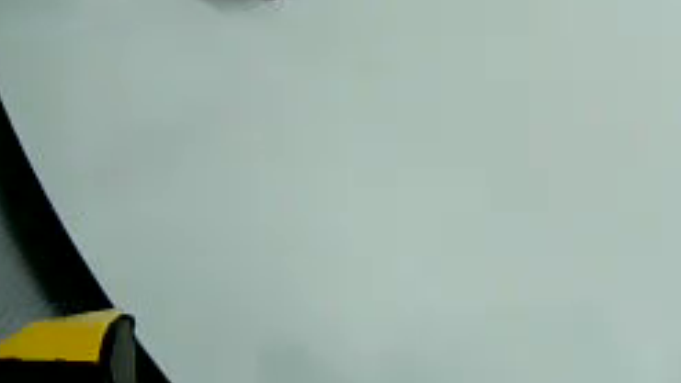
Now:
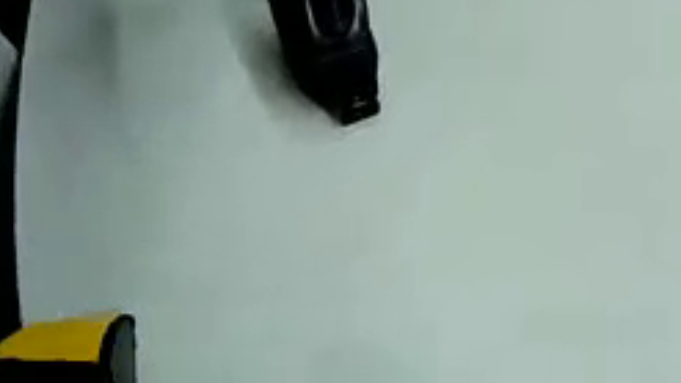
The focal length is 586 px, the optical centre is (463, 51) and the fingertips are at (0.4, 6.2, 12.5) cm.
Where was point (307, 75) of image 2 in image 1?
out of view
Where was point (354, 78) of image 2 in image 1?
out of view
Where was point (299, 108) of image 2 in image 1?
[232, 0]
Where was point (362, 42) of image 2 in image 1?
out of view
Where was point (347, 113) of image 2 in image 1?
out of view
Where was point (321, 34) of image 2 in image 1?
out of view
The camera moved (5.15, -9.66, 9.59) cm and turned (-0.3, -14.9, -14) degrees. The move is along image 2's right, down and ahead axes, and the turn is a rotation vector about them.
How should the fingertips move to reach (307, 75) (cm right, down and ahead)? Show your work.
In image 1: out of view, so can't triangulate
Depth ≈ 32.0 cm
Right of the camera ≈ -8.7 cm
Down from the camera ≈ 1.4 cm
From the fingertips = (right, down, depth) - fingertips = (-8.7, 1.4, 32.0) - (0.4, 6.2, 12.5) = (-9.1, -4.8, 19.5) cm
Between the fingers? no
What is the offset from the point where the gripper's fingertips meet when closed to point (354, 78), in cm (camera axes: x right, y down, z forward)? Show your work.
In image 1: out of view, so can't triangulate
Depth ≈ 32.2 cm
Right of the camera = (x - centre x) * depth / focal length = (354 - 463) * 32.2 / 586 = -6.0 cm
Down from the camera = (y - centre y) * depth / focal length = (78 - 51) * 32.2 / 586 = 1.5 cm
From the fingertips = (right, down, depth) - fingertips = (-6.0, 1.5, 32.2) - (0.4, 6.2, 12.5) = (-6.4, -4.7, 19.7) cm
Between the fingers? no
